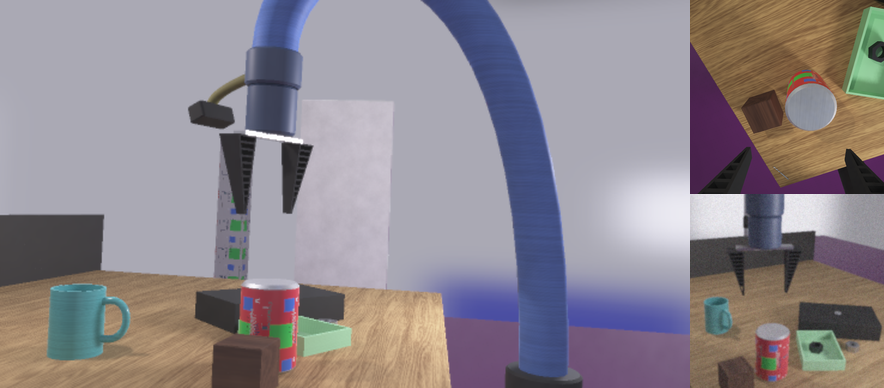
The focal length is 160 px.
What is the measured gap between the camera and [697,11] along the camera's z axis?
286 mm

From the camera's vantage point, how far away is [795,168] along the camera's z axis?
0.398 metres

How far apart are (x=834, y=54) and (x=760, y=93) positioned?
0.169 metres

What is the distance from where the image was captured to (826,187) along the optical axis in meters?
1.402

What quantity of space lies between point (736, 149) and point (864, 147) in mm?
1145

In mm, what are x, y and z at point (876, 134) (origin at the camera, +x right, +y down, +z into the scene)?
(206, 86, 354)

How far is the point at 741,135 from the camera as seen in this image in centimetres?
125.2

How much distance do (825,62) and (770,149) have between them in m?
0.236

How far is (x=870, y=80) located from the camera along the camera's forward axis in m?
0.309

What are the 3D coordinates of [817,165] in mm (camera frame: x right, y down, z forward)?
(77, 169, 391)

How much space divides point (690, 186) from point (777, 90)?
162.5cm

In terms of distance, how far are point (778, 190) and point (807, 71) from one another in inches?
57.43

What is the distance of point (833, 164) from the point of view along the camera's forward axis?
0.388m

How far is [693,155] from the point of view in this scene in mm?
1341

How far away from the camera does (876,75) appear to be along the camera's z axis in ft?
1.001

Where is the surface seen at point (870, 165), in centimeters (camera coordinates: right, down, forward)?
(69.8, 57.2, 129.8)

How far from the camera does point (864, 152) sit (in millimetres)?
372
